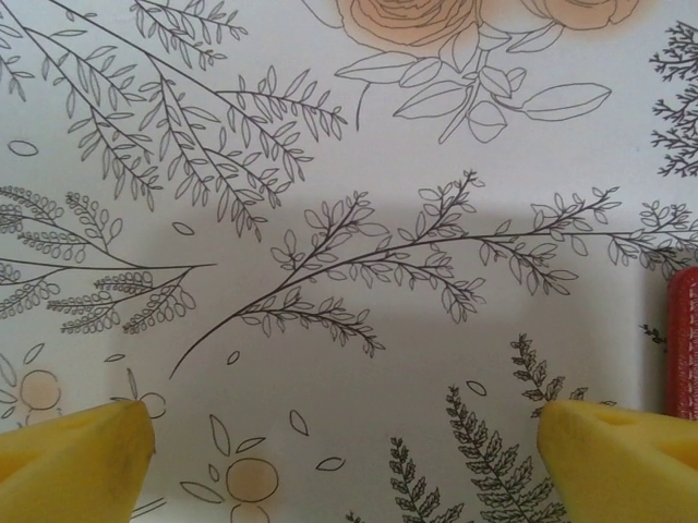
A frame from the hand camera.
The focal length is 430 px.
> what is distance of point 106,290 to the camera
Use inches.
Around 4.1in.
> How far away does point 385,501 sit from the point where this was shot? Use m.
0.100m, roughly.
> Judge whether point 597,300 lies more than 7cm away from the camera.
yes
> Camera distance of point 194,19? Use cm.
Looks like 10.5cm.
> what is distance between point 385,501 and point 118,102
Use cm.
Somewhere around 11.8cm.
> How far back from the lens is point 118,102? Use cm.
10.6cm, roughly.
